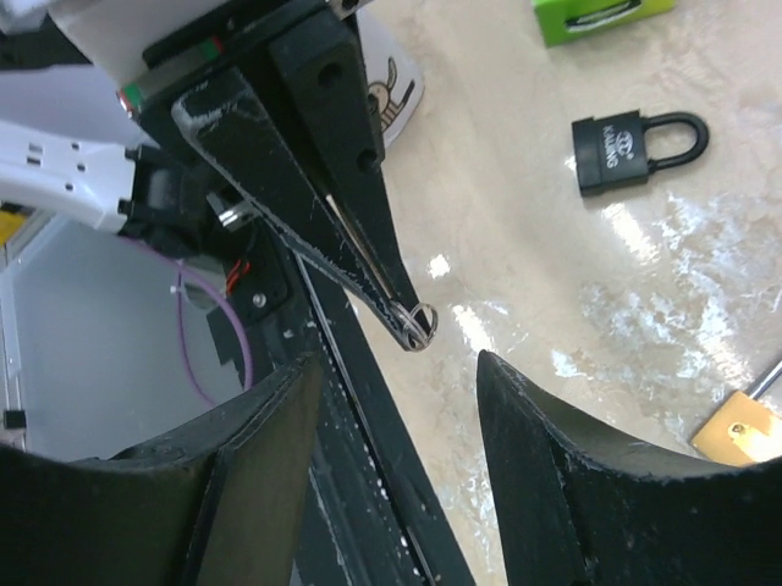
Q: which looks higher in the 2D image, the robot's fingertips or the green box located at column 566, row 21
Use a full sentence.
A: The green box located at column 566, row 21 is higher in the 2D image.
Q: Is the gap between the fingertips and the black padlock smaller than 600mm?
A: yes
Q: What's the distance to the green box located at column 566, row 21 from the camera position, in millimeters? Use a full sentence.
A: The picture puts the green box at a depth of 374mm.
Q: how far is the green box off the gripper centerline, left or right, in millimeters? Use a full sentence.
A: The horizontal offset in the image from the tool tip to the green box is 131mm right.
